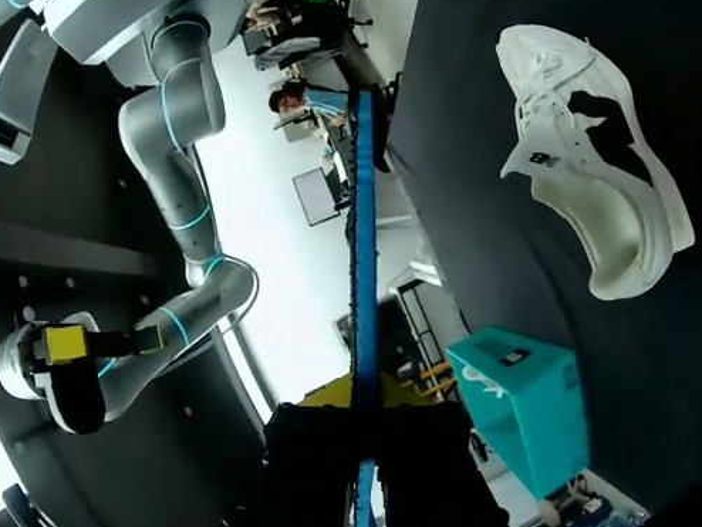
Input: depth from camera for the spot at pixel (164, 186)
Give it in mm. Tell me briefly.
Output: From the lens, the spot at pixel (164, 186) is about 444 mm away.
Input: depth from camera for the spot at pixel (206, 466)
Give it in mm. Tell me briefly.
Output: From the lens, the spot at pixel (206, 466) is about 2448 mm away.
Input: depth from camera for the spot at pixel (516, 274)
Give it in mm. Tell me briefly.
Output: From the lens, the spot at pixel (516, 274) is about 508 mm away.
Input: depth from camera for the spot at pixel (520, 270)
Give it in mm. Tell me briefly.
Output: From the lens, the spot at pixel (520, 270) is about 489 mm away.
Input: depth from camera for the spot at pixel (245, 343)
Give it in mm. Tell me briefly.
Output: From the lens, the spot at pixel (245, 343) is about 3285 mm away.
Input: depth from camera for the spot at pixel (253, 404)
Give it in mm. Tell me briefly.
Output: From the lens, the spot at pixel (253, 404) is about 2862 mm away.
